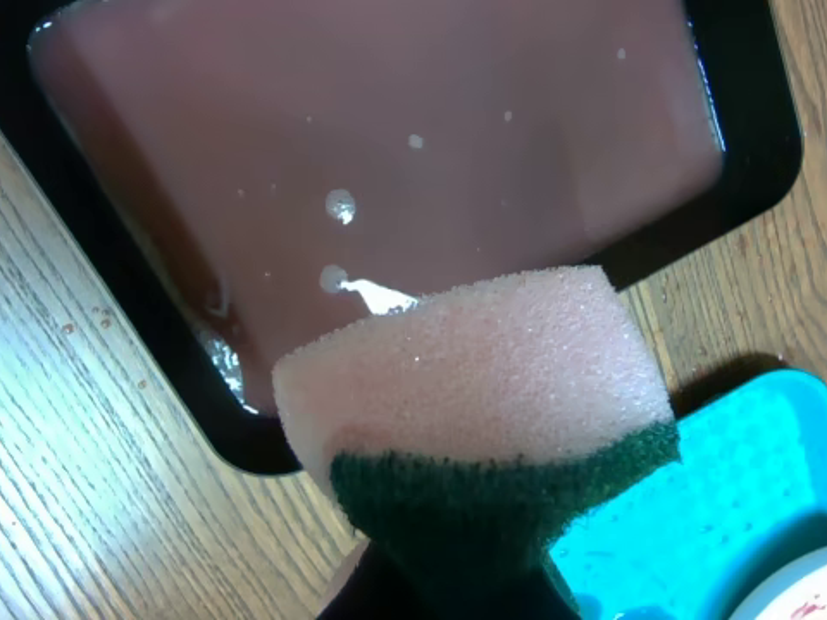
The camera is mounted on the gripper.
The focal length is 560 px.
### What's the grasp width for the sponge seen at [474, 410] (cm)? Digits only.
5

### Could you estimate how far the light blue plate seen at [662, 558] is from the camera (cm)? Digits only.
31

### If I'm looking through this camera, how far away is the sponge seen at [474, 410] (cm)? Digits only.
7

